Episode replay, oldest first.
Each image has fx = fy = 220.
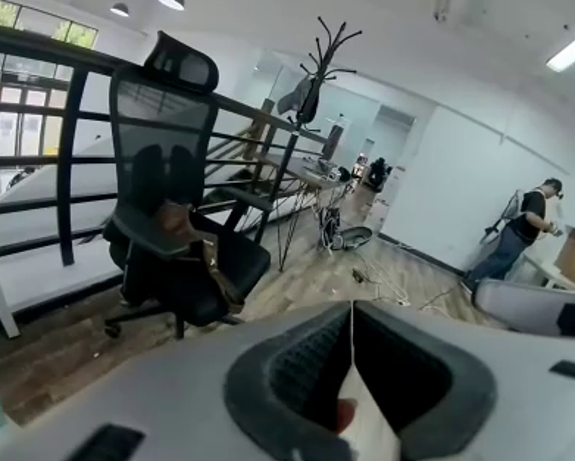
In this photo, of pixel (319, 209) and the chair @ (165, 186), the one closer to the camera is the chair @ (165, 186).
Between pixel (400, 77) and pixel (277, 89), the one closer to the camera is pixel (400, 77).
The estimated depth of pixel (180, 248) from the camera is fifty-three centimetres.
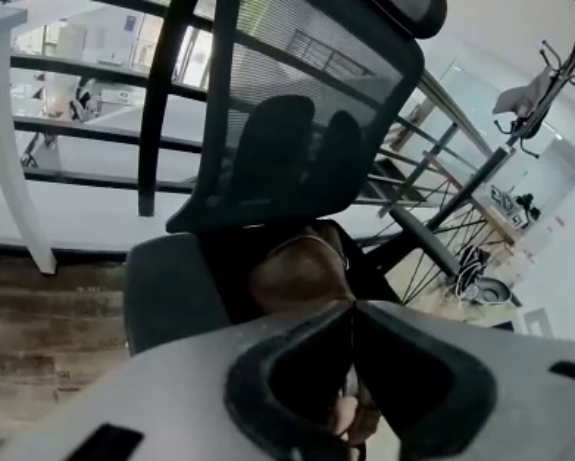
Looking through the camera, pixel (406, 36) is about thirty-two centimetres away.
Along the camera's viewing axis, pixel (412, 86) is forty-two centimetres out.
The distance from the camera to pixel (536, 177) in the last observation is two hundred fourteen centimetres.
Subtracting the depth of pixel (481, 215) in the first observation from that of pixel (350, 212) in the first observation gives one hundred nineteen centimetres.
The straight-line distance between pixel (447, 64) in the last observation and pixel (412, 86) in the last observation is four hundred thirteen centimetres.
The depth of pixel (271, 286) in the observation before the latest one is one hundred fifty-three centimetres.
